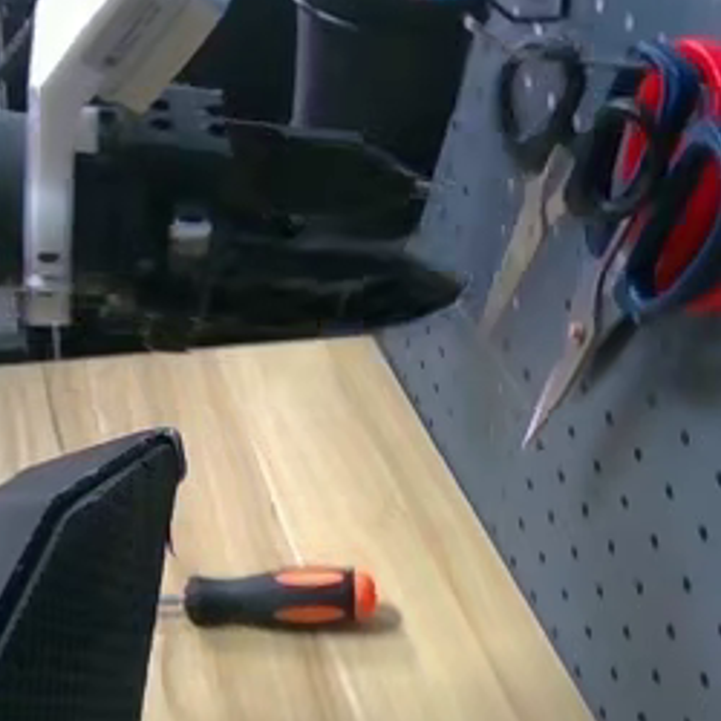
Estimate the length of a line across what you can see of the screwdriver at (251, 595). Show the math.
Actual size ≈ 8.4 cm
Opposite edges: (183, 595), (376, 595)
Size in the image = 376 - 183 = 193 px
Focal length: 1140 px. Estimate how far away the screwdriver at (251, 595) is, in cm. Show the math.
Depth = focal length · actual size / size in the image = 1140 · 8.4 / 193 = 49.6 cm
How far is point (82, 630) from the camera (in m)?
0.081
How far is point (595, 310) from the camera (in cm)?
41.6
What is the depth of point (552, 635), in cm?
50.8
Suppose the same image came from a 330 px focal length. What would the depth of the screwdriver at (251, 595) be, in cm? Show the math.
Depth = focal length · actual size / size in the image = 330 · 8.4 / 193 = 14.4 cm
